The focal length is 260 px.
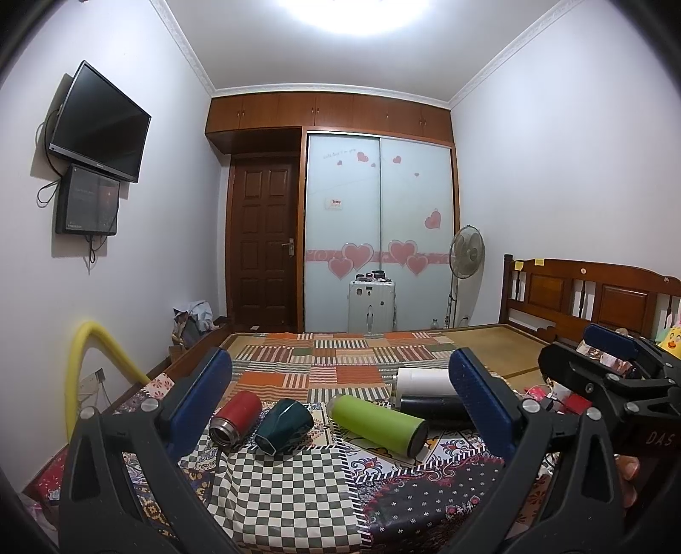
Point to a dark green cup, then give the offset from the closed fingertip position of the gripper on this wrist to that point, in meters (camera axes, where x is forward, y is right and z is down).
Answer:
(283, 428), offset (0.206, -0.085, 0.196)

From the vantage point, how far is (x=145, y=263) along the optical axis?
1377mm

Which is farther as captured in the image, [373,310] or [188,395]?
[373,310]

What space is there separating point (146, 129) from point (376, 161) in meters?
1.974

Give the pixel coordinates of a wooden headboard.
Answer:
(596,294)

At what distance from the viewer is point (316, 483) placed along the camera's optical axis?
0.894ft

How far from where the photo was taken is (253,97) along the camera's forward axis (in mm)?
2106

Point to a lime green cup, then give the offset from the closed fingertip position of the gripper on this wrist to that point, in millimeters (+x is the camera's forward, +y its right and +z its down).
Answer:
(377, 418), offset (233, 57, 190)

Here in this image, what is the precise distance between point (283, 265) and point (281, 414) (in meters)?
2.644

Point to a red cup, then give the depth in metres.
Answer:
[236,416], 0.357 metres

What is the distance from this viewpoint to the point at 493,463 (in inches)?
10.66

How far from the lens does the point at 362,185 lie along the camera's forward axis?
2.335m

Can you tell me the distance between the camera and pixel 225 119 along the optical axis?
210.3 cm

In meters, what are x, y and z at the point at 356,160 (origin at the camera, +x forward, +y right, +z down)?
(2.310, 0.148, -1.073)

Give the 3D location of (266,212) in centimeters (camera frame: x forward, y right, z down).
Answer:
(286.2, -84.9, -71.7)

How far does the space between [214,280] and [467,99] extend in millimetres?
3321

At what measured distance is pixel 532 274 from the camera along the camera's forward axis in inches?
54.55

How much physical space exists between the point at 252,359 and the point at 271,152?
2522 mm

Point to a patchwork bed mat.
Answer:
[341, 354]

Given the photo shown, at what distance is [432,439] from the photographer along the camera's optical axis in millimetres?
364

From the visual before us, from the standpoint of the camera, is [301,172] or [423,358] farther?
[301,172]

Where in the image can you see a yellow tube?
[72,376]

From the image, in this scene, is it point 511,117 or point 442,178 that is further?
point 442,178
